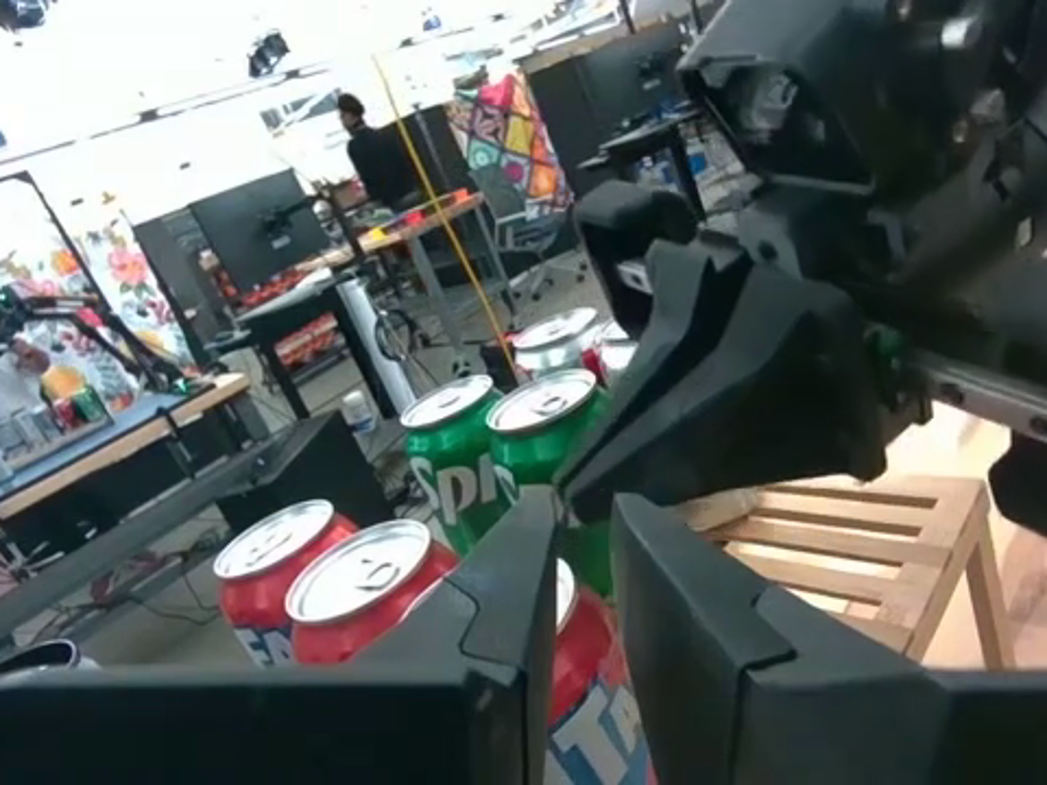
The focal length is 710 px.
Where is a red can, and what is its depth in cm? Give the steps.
Location: (258, 568)
Opposite edges: (240, 637), (307, 503)
Apparent span = √((307 - 240)² + (637 - 503)²) = 150 px
True span ≈ 6.3 cm
Distance = focal length · true span / apparent span = 710 · 6.3 / 150 = 29.8 cm
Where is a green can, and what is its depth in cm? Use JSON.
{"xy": [441, 421], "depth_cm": 35.8}
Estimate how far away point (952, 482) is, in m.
0.353
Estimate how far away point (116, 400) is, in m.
2.888
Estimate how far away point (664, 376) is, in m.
0.190
